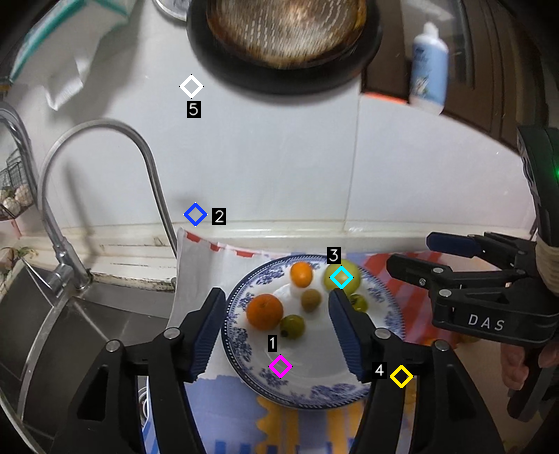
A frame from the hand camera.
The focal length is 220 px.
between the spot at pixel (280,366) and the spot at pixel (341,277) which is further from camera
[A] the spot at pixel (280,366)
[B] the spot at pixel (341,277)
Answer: [B]
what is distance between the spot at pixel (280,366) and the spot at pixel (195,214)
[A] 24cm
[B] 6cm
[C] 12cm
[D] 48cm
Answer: [A]
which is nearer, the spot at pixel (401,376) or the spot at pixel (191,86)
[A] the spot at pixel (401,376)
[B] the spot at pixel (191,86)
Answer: [A]
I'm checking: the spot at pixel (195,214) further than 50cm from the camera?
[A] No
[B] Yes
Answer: [A]
